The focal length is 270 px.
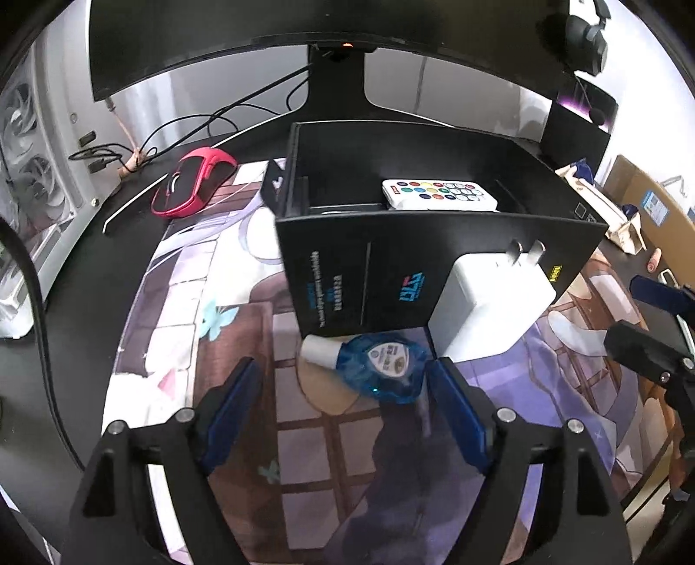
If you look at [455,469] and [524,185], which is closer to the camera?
[455,469]

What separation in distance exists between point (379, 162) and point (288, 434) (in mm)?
181

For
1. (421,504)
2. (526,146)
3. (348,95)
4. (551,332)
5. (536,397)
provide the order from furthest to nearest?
(526,146) > (348,95) > (551,332) > (536,397) > (421,504)

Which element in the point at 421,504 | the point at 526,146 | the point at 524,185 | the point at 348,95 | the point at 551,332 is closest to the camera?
the point at 421,504

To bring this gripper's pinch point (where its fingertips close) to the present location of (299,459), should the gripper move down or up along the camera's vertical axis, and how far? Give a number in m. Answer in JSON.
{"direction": "down", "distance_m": 0.038}

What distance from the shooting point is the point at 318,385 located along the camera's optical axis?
118mm

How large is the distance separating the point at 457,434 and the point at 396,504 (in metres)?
0.04

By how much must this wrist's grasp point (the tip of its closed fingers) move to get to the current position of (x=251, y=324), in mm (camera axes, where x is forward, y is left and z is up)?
(9, 51, 16)

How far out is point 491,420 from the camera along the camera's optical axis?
65mm

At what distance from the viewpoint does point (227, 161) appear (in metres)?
0.24

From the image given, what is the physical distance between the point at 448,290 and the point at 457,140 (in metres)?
0.13

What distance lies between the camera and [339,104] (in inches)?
13.81

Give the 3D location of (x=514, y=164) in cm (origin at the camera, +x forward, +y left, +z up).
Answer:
(16.7, -13.7, 10.0)

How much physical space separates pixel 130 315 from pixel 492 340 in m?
0.22

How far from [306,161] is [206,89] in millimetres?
384

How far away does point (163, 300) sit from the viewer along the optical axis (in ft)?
0.49

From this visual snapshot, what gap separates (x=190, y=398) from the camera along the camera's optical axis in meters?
0.11

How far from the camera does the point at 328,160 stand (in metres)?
0.17

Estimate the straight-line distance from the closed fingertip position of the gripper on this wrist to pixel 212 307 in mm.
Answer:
84

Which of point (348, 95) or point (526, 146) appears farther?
point (526, 146)

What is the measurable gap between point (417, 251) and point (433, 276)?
0.057 feet

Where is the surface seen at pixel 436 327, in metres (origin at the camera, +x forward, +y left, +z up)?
(0.123, -0.044, -0.018)

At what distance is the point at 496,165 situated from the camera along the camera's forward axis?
183mm

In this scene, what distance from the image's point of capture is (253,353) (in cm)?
12.8

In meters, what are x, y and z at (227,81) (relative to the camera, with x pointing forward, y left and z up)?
(0.327, 0.206, 0.363)

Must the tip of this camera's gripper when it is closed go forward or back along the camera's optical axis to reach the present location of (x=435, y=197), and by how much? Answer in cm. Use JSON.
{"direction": "forward", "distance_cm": 4.0}

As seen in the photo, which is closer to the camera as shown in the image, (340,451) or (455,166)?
(340,451)
